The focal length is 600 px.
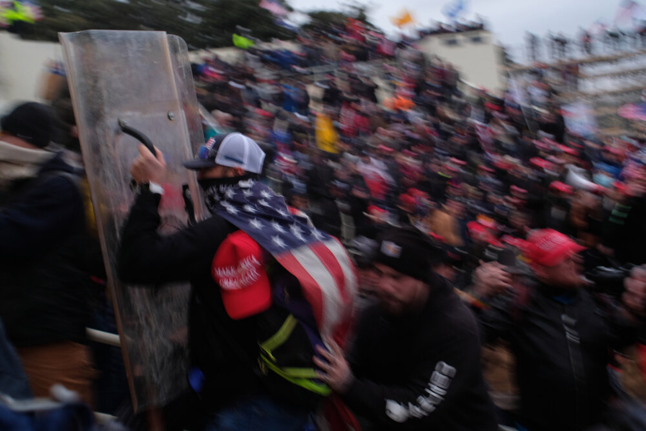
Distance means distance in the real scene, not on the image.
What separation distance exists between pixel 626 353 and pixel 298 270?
1.43 metres

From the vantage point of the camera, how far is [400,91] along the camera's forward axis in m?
13.1

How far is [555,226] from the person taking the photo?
5426 millimetres

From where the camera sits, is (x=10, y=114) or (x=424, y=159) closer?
(x=10, y=114)

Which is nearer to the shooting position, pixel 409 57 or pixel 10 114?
pixel 10 114

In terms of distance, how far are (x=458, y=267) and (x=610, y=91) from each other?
1287 cm

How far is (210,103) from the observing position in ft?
32.0

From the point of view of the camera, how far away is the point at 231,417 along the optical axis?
2.14m

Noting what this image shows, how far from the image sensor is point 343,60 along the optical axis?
46.2 ft

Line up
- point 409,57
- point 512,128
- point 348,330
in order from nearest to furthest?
point 348,330 < point 512,128 < point 409,57

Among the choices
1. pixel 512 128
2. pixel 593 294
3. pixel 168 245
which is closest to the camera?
pixel 168 245

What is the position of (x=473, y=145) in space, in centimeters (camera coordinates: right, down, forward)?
(269, -126, 1082)

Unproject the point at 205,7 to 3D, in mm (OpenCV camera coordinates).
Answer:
(-4160, -7340, 21297)

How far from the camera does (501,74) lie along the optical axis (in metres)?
18.5

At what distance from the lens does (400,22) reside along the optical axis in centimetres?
1582

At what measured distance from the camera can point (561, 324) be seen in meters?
2.63

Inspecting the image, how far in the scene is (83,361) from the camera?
254cm

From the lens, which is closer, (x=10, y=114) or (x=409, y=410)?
(x=409, y=410)

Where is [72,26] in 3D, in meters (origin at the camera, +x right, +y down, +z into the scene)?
(-6.97, -5.24, 16.77)

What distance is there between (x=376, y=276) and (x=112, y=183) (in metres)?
1.03

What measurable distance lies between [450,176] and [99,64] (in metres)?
6.82

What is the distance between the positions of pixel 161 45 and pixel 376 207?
4.40m

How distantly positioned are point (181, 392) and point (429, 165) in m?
7.02
